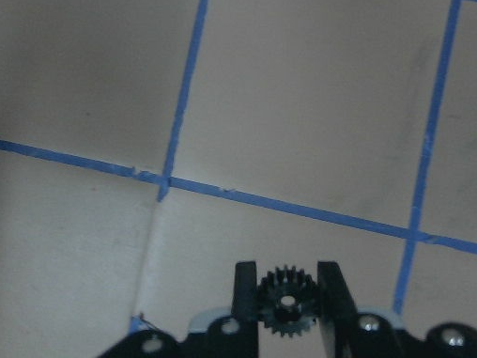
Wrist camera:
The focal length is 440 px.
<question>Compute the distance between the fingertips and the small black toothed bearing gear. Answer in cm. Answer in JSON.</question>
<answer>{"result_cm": 1.3}</answer>
